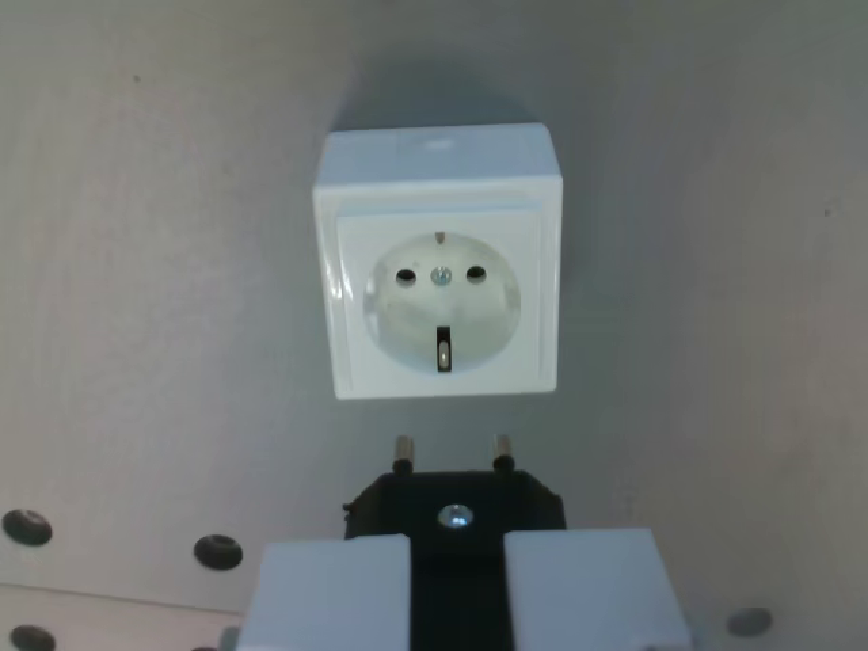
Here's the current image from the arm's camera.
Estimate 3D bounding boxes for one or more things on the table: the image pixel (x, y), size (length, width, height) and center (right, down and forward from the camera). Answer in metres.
white power socket: [440, 248], [0.061, 0.059, 0.051], [0.002, -0.020, 0.230] m

